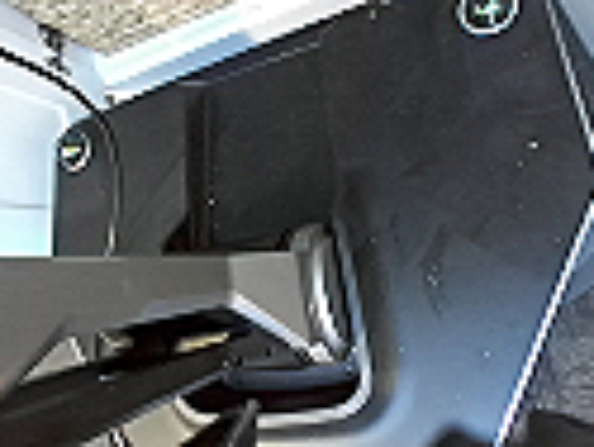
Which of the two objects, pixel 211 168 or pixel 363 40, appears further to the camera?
pixel 211 168

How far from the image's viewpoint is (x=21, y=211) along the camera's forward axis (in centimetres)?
64.5

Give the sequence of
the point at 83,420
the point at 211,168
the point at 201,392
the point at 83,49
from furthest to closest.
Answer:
1. the point at 83,49
2. the point at 211,168
3. the point at 201,392
4. the point at 83,420

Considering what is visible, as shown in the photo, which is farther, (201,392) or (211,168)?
(211,168)

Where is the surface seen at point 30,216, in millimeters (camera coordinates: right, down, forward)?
(-405, -11, 656)

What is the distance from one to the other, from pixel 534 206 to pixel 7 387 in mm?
383

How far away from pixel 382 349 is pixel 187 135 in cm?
35.3

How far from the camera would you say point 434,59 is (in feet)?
1.38

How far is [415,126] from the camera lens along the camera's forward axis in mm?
416

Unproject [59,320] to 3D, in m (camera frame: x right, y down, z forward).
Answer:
(-0.088, 0.036, 0.158)

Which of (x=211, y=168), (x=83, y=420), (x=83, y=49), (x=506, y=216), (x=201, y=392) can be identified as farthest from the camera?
(x=83, y=49)

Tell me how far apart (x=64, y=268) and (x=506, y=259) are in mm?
339

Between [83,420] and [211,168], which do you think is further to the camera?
[211,168]

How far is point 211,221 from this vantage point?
1.714 feet

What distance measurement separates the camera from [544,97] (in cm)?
37.2

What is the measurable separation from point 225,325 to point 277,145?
0.912 ft

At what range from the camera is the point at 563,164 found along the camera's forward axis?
1.168ft

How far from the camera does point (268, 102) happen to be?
0.54 metres

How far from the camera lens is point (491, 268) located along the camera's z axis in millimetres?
363

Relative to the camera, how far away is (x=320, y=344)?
335 millimetres

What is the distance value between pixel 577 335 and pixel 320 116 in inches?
19.11

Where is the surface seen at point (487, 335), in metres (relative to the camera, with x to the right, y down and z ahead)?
(0.168, 0.099, 0.355)

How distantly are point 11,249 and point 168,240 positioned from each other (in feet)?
0.93
